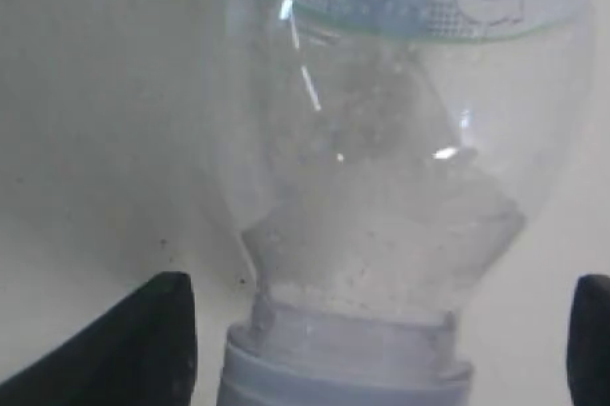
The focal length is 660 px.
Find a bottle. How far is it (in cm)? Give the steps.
Position in the image: (477, 60)
Endpoints: (222, 164), (561, 164)
Size in the image = 561 - 222 = 339 px
True size ~ 8.3 cm
Distance = focal length * true size / size in the image = 660 * 8.3 / 339 = 16.2 cm
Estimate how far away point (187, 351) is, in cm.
11.3
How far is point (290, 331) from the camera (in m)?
0.096
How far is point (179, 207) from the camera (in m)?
0.142
